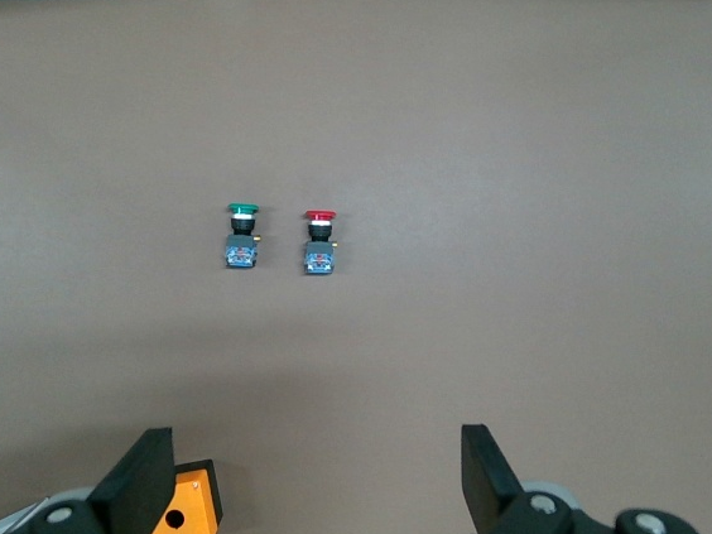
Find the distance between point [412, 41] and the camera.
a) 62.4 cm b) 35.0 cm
a
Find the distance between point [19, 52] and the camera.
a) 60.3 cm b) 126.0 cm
a
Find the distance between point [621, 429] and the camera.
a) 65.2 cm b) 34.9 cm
a
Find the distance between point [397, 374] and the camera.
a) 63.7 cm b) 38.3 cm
a
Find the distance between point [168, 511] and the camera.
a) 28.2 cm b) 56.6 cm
b
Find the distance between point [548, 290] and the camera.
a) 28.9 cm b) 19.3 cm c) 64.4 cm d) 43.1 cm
c
